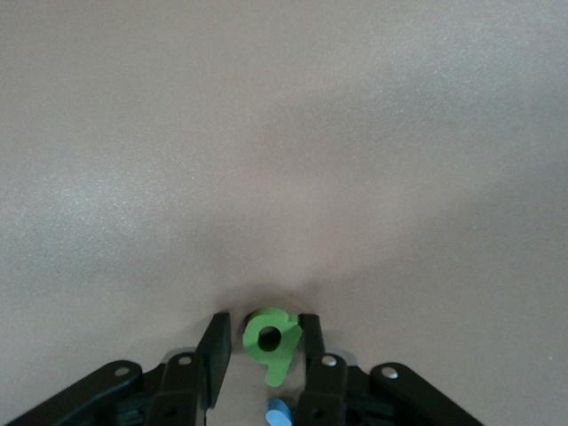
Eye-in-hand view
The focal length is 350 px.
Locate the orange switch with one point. Not in the image
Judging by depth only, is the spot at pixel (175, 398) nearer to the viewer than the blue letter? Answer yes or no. Yes
